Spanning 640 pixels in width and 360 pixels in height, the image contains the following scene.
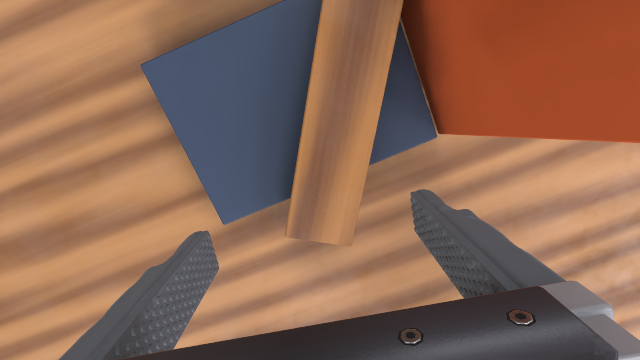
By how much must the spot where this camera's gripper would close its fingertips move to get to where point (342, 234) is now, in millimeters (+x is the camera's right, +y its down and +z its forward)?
(24, 19, 107)

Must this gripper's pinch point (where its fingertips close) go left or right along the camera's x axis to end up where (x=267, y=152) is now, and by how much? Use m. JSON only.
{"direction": "left", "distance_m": 0.044}

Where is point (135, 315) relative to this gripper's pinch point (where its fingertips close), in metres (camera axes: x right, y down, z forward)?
(-0.057, 0.017, -0.072)

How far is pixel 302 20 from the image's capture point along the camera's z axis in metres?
0.281

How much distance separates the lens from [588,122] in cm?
17.6

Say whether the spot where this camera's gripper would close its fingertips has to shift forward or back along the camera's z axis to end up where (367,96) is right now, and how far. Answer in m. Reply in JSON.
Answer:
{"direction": "forward", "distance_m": 0.080}

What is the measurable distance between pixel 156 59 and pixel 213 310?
0.279 metres

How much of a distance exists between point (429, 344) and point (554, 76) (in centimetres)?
18.4

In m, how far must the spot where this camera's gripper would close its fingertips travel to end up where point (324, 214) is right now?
0.102

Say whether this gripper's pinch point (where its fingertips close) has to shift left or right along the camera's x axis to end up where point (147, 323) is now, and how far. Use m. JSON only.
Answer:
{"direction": "left", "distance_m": 0.055}

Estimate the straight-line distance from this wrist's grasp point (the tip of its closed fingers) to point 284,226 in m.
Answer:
0.193

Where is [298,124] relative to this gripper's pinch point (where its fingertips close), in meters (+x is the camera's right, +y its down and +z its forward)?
(-0.015, -0.078, 0.118)

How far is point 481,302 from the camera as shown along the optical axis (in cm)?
6.8

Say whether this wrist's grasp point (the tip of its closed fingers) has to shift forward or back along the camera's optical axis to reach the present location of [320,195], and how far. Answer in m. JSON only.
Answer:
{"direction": "forward", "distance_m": 0.098}

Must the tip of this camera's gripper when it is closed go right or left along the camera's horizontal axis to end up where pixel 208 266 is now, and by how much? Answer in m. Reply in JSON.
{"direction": "left", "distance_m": 0.054}

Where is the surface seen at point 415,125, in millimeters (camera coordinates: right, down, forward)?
(88, -50, 306)

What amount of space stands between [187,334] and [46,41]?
343 mm

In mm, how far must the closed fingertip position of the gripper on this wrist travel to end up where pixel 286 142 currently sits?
139

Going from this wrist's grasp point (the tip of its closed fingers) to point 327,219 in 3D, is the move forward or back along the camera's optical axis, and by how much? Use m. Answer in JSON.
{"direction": "forward", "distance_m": 0.103}

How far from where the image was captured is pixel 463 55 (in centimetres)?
24.0
